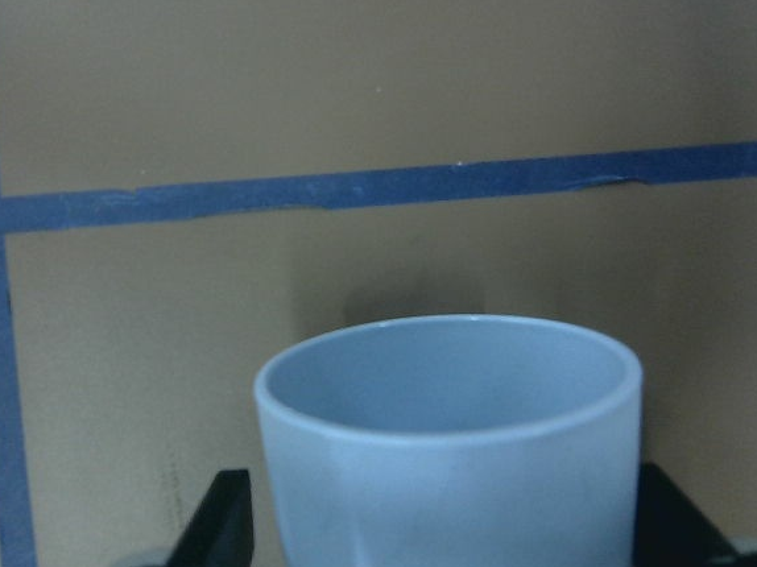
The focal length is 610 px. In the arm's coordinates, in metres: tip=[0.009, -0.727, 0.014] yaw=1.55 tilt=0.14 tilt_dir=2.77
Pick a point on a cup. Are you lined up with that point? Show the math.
Cup: pixel (439, 443)
Where the gripper would land: (433, 481)
Error right in the picture ≈ -0.004 m
Error up in the picture ≈ 0.025 m
Picture right, in the arm's axes = (cos(yaw), sin(yaw)) = (cos(1.55), sin(1.55)) = (0.021, 1.000)
Picture up, in the arm's axes = (-sin(yaw), cos(yaw)) = (-1.000, 0.021)
Move = error right * picture right + error up * picture up = -0.004 * (0.021, 1.000) + 0.025 * (-1.000, 0.021) = (-0.025, -0.003) m
Target = tip + move = (0.009, -0.727) + (-0.025, -0.003) = (-0.016, -0.730) m
Distance to move = sqrt((-0.025)^2 + (-0.003)^2) = 0.025 m
Lined up (within 0.02 m)? 0.025 >= 0.02, so no
